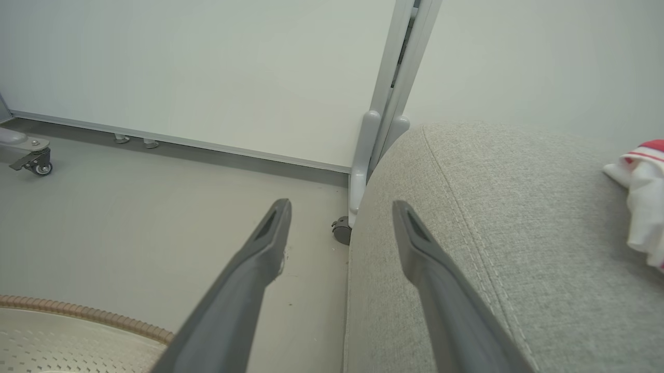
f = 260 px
Query: Of the seat @ (519,233) and point (337,84), which lies nearer to the camera?
Result: For the seat @ (519,233) versus point (337,84), closer to the camera is the seat @ (519,233).
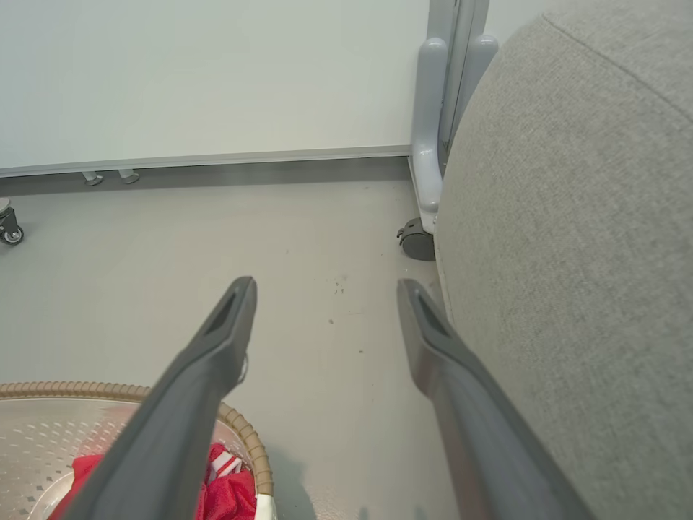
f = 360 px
Query: Of point (544,84) and the grey seat @ (609,253), which lies nearer to the camera?
Result: For point (544,84) versus the grey seat @ (609,253), closer to the camera is the grey seat @ (609,253).
